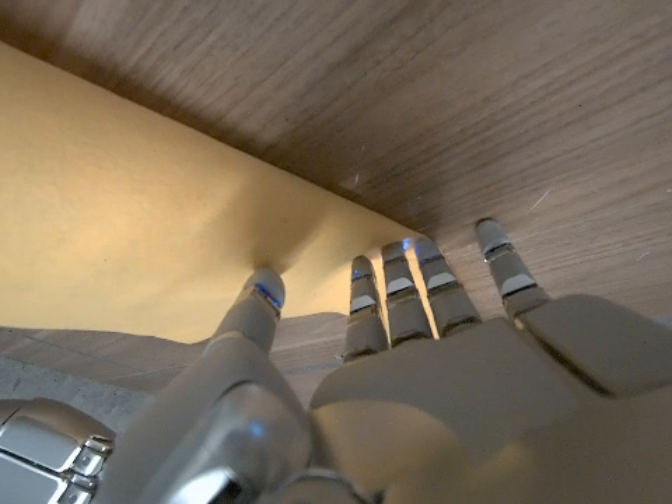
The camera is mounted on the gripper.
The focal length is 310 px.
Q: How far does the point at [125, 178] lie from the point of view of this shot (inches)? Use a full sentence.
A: In camera coordinates, the point at [125, 178] has a depth of 4.6 inches.
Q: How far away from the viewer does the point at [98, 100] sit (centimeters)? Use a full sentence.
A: In this image, the depth of the point at [98, 100] is roughly 10.3 centimeters.
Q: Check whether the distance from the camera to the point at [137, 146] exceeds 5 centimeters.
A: yes
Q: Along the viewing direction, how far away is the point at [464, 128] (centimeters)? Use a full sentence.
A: Along the camera's viewing axis, the point at [464, 128] is 11.1 centimeters out.
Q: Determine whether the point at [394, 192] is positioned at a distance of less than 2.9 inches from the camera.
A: no
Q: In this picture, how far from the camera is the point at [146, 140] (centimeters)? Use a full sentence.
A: The distance between the lens and the point at [146, 140] is 10.9 centimeters.
